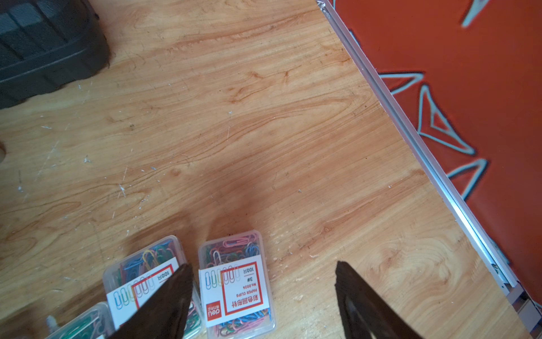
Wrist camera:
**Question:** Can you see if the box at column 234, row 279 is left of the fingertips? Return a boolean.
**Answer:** true

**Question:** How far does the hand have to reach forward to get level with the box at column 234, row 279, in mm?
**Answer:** 31 mm ahead.

